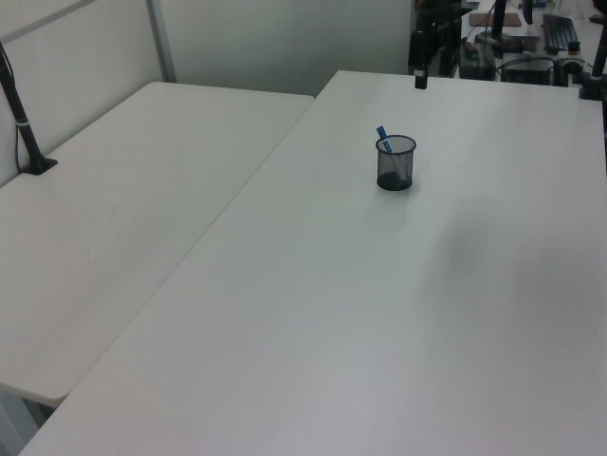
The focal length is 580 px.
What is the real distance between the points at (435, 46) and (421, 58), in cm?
4.3
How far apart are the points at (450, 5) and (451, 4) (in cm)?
0.2
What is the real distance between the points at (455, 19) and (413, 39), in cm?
8.2
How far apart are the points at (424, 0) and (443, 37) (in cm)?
7.4
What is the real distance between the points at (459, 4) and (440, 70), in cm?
14.8
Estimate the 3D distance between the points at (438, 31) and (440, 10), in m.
0.043
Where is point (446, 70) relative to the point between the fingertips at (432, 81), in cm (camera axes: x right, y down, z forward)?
3.0, -2.5, 2.1
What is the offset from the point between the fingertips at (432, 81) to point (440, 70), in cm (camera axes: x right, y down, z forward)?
2.1, -2.7, 2.9
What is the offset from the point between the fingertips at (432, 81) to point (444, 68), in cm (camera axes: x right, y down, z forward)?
2.7, -2.9, 2.2
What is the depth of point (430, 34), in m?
1.009
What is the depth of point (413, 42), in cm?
100.3
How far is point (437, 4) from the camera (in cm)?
98.3
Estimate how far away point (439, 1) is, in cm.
98.1
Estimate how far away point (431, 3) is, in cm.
98.8
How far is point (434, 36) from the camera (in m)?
1.018
